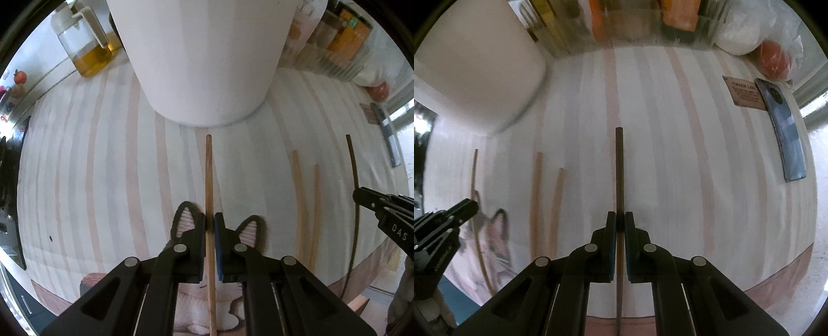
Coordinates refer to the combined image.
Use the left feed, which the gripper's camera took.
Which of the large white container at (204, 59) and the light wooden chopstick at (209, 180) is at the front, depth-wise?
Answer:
the large white container
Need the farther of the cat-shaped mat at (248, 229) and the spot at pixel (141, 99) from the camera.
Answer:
the spot at pixel (141, 99)
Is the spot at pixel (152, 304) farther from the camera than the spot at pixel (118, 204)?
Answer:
no
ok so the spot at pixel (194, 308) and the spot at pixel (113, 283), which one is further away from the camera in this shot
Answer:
the spot at pixel (194, 308)
